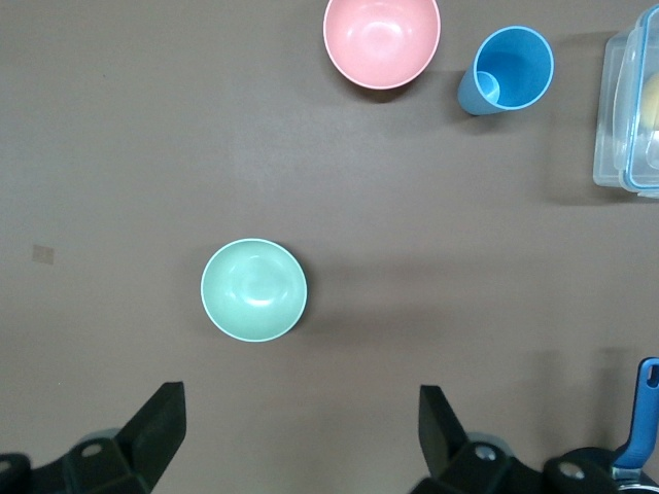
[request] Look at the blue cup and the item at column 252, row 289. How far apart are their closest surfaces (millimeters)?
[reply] 284
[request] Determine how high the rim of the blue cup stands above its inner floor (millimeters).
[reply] 100
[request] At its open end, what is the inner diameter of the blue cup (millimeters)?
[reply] 76
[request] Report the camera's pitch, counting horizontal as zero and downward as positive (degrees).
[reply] 82
